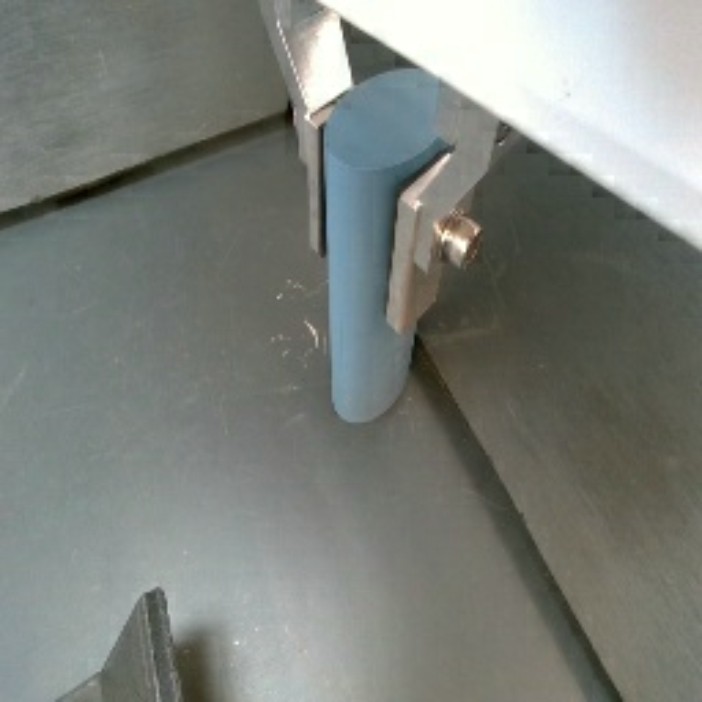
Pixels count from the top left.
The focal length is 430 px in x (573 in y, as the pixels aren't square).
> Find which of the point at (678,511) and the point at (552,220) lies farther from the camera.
point at (552,220)
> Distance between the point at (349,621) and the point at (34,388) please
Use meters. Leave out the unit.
0.165
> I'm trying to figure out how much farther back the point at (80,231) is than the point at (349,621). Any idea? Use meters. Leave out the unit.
0.093
